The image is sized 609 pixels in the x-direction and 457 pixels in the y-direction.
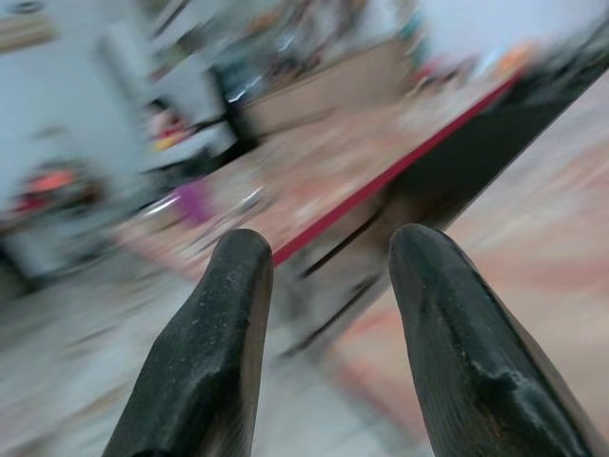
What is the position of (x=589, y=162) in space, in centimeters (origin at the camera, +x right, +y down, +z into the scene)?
(28.3, -6.3, 38.3)

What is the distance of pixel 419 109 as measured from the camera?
0.92m

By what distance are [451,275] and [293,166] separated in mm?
799

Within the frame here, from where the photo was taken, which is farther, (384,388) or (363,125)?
(363,125)

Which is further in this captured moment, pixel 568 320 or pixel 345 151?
pixel 345 151

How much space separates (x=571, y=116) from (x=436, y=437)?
58.6cm

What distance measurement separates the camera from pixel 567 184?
0.36m

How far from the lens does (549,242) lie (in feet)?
0.95

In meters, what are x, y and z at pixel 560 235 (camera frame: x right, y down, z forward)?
(0.195, 0.008, 0.293)

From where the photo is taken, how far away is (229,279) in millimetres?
72

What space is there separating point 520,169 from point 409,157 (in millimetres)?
261

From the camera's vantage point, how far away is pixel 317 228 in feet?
1.80

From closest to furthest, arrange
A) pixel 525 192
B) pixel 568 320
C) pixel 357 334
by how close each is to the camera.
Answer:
pixel 568 320, pixel 357 334, pixel 525 192

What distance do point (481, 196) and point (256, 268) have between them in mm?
376

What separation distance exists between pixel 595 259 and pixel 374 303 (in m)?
0.15

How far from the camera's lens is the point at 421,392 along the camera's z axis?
8.3 centimetres

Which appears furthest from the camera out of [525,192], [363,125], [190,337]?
[363,125]

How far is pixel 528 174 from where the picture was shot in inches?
15.98

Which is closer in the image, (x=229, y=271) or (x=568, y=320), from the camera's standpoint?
(x=229, y=271)

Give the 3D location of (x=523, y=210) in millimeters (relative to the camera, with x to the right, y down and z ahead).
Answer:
(195, -13, 345)

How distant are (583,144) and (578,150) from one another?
1.9cm

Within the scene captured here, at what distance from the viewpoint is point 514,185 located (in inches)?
15.64

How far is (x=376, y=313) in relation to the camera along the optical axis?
29.2cm
